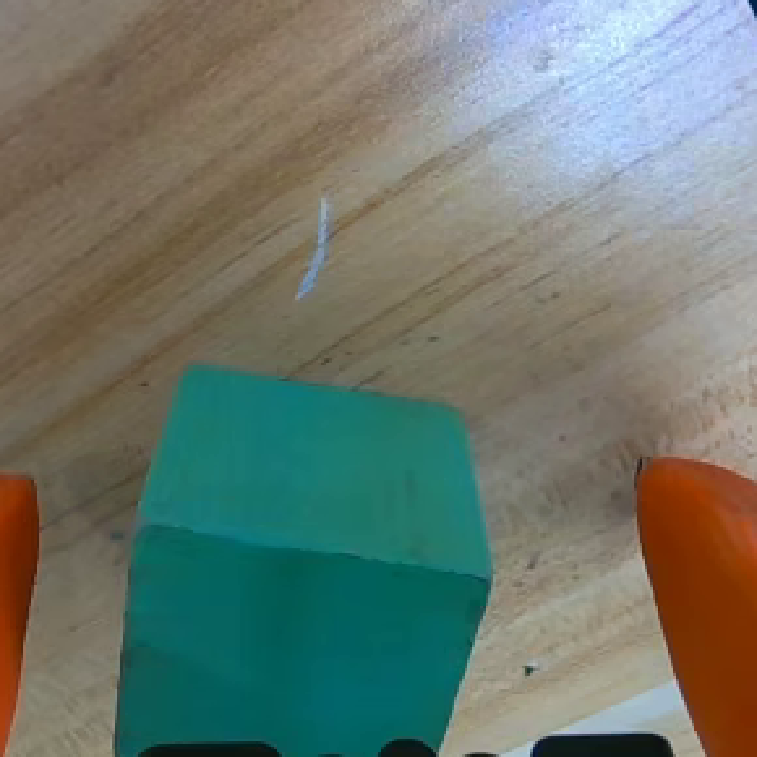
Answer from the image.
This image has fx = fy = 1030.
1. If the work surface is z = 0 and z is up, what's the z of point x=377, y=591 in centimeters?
roughly 4.0 cm
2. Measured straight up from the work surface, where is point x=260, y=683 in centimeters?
roughly 4.3 cm
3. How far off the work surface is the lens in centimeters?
roughly 13.2 cm
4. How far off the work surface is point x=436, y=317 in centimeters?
roughly 0.0 cm
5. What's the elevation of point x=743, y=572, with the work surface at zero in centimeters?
roughly 4.2 cm
